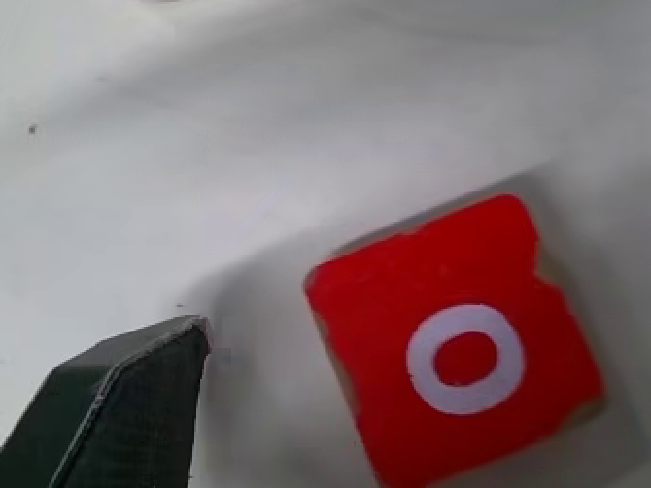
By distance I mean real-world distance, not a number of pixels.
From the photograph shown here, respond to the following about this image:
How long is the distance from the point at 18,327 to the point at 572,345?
3.27 inches

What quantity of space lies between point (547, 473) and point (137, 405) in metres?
0.06

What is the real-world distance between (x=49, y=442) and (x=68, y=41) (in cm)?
8.2

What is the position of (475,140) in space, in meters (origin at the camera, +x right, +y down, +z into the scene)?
(0.024, -0.016, 0.122)

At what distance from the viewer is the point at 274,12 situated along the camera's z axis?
4.97 inches

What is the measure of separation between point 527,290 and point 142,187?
2.45 inches

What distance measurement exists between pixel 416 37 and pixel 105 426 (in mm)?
80

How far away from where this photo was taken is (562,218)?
11.8 centimetres

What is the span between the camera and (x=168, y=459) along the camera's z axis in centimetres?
8.8

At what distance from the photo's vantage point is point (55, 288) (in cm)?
12.3

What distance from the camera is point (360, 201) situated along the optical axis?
0.398 ft

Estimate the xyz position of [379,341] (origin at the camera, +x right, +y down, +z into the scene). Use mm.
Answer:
(7, 13, 103)

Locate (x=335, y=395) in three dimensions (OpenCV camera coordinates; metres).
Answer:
(0.002, 0.023, 0.114)

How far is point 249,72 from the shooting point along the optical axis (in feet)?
0.41

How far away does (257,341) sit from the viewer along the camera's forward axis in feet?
0.39

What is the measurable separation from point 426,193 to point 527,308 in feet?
0.09

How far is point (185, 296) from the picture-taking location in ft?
0.40

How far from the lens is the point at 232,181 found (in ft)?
0.41
